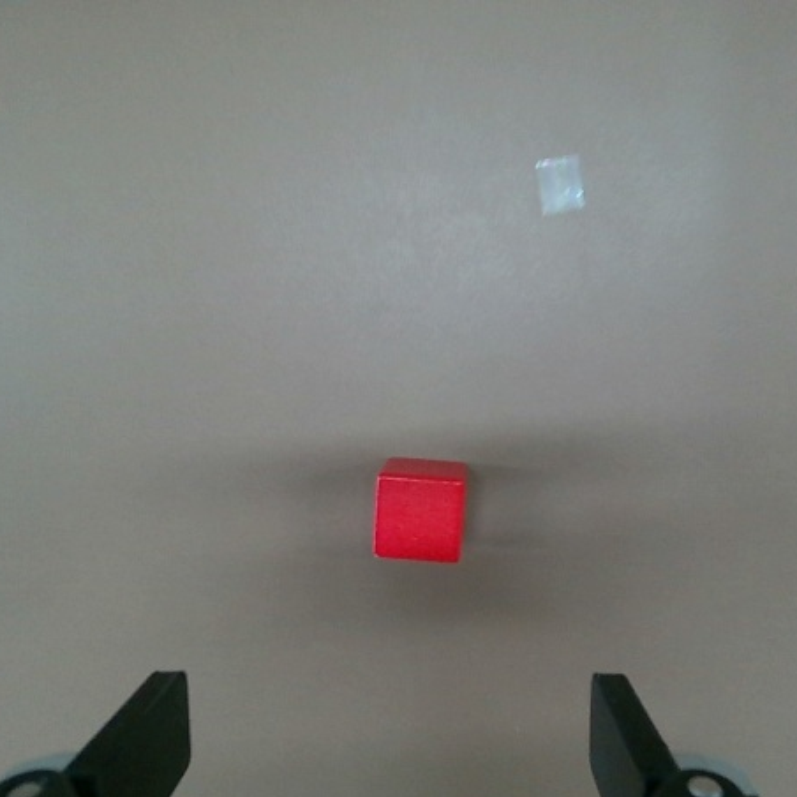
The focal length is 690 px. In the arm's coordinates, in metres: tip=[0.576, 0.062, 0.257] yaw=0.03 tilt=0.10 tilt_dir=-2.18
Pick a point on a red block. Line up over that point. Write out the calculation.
Red block: at (418, 506)
Where the gripper would land: (439, 477)
Gap right in the image ≈ -0.011 m
Gap up in the image ≈ -0.015 m
Image right, in the arm's axes = (cos(yaw), sin(yaw)) = (cos(0.03), sin(0.03)) = (1.000, 0.030)
Image up, in the arm's axes = (-sin(yaw), cos(yaw)) = (-0.030, 1.000)
Move = gap right × image right + gap up × image up = -0.011 × (1.000, 0.030) + (-0.015) × (-0.030, 1.000) = (-0.011, -0.015) m
Goal = tip + move = (0.576, 0.062) + (-0.011, -0.015) = (0.565, 0.047) m
Distance to move = √((-0.011)² + (-0.015)²) = 0.019 m
Lined up already (within 0.02 m)? 0.019 < 0.02, so yes
